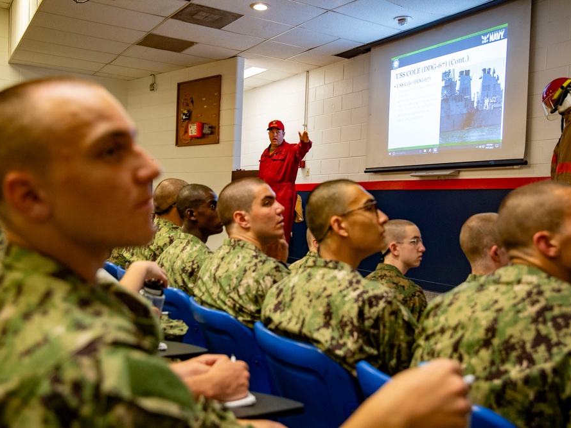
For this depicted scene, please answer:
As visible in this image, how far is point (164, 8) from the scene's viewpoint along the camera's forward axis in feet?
16.5

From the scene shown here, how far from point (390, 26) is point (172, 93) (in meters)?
3.40

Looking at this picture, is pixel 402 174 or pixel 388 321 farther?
pixel 402 174

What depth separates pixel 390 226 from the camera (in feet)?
10.2

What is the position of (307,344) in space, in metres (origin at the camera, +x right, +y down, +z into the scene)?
(0.06, 0.37, 1.49)

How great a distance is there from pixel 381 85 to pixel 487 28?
133cm

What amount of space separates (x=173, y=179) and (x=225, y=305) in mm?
2009

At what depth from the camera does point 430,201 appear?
540 centimetres

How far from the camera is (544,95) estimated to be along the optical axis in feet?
12.9

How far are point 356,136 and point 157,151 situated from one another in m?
3.11

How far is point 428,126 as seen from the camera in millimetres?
5368

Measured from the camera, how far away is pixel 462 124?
16.5 ft

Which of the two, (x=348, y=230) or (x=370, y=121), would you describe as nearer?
(x=348, y=230)

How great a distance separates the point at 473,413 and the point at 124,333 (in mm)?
740

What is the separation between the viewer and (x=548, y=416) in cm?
111

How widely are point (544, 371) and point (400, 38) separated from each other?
5.12 meters

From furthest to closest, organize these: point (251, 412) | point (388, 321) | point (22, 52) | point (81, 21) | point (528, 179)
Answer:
point (22, 52) > point (81, 21) > point (528, 179) > point (388, 321) > point (251, 412)

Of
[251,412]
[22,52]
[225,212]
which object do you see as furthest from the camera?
[22,52]

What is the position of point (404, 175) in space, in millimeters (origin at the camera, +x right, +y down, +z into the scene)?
(1292, -419, 5684)

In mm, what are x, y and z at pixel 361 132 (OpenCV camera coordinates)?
(903, -972, 6229)

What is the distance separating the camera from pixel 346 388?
1412 mm

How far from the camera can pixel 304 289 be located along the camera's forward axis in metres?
1.69

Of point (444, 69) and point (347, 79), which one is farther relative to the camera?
point (347, 79)
